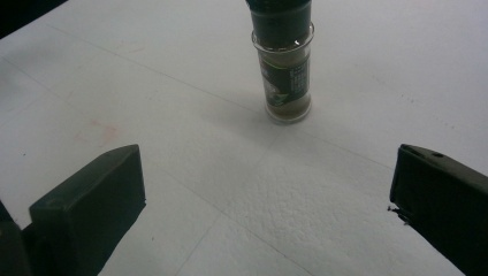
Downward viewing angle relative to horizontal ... 53°
